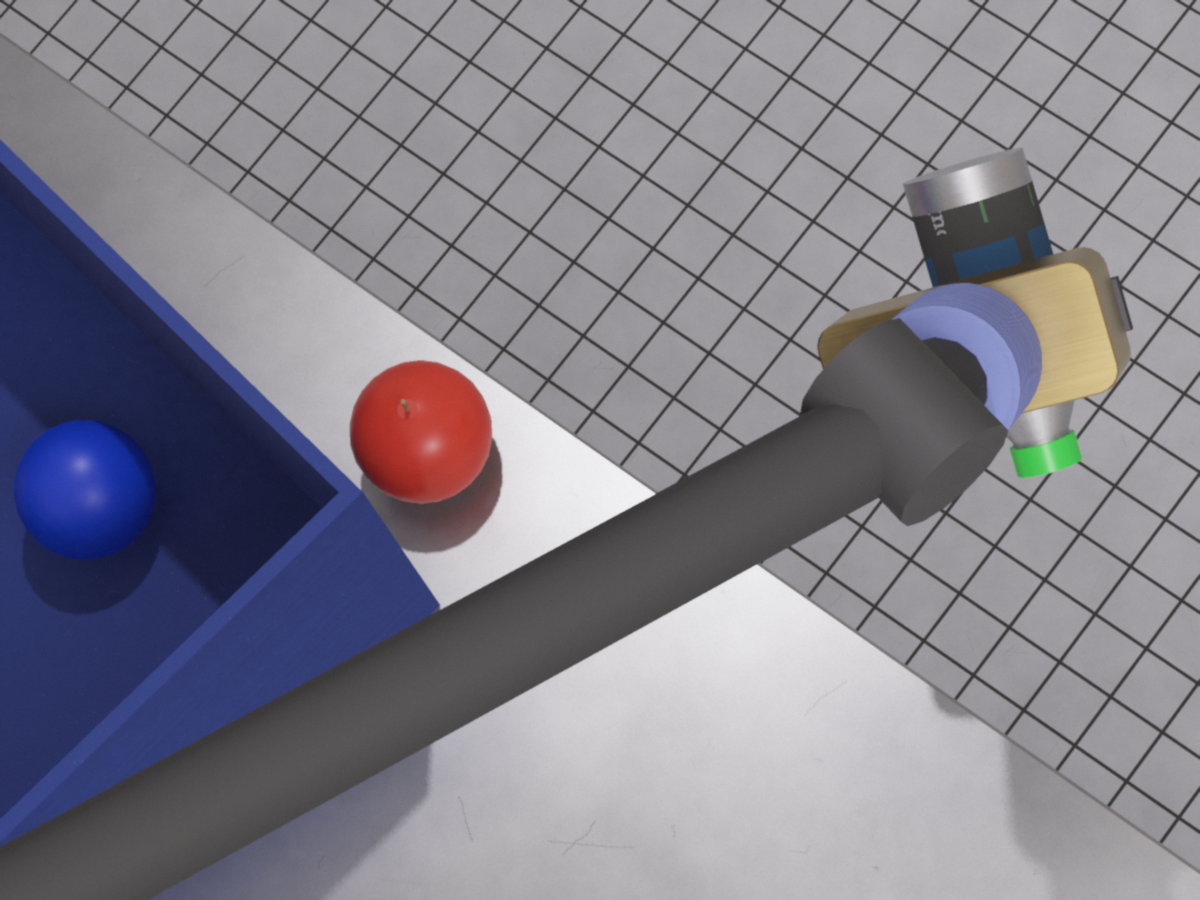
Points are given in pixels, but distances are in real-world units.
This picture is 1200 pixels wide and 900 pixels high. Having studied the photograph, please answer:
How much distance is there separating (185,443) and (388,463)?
0.128 meters

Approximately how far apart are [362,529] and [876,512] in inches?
38.80

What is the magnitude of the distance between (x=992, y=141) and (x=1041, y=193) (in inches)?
2.30

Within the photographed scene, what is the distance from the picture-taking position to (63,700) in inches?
55.73

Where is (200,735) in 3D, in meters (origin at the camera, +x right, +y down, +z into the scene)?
(-0.175, 0.125, 1.300)

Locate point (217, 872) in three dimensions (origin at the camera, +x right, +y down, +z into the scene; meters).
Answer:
(-0.178, 0.197, 1.380)

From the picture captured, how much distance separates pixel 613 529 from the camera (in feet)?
3.462

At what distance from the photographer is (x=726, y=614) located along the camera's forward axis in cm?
138.6

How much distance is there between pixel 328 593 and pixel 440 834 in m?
0.144

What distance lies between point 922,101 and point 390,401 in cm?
103.3

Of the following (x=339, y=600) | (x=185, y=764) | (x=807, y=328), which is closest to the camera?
(x=185, y=764)

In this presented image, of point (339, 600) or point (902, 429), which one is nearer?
point (902, 429)

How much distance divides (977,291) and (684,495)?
20.0cm

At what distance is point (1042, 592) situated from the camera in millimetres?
2174

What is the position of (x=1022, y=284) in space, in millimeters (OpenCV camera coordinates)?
(173, -68, 1210)

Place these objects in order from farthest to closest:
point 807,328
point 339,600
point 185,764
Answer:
point 807,328 → point 339,600 → point 185,764

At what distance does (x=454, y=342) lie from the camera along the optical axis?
230.7 cm

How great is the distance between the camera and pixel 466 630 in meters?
1.034

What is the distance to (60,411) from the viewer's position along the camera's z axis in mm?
1466

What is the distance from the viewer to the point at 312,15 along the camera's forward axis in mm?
2422

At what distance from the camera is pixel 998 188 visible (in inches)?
50.84

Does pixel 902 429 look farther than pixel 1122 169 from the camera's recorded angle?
No

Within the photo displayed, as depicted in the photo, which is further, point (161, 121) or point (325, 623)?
point (161, 121)
